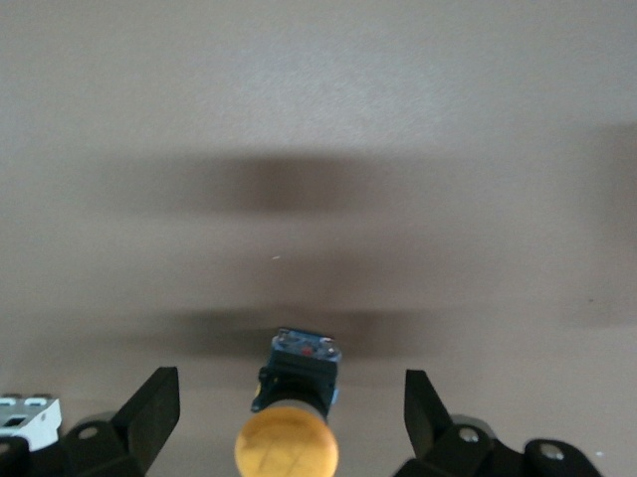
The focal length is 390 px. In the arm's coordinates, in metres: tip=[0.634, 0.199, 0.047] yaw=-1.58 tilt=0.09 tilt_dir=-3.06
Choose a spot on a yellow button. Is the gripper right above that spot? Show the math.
Yellow button: pixel (288, 444)
Going straight down, the gripper lands at: (295, 380)
Error right in the image ~ -0.002 m
Error up in the image ~ -0.011 m
Image right, in the arm's axes = (cos(yaw), sin(yaw)) = (cos(-1.58), sin(-1.58)) = (-0.009, -1.000)
Image up, in the arm's axes = (-sin(yaw), cos(yaw)) = (1.000, -0.009)
Move = error right * image right + error up * image up = -0.002 * (-0.009, -1.000) + (-0.011) * (1.000, -0.009) = (-0.011, 0.002) m
New position = tip + move = (0.634, 0.199) + (-0.011, 0.002) = (0.623, 0.201) m
Distance to move = sqrt((-0.011)**2 + 0.002**2) = 0.011 m
Lined up (within 0.02 m)? 0.011 < 0.02, so yes
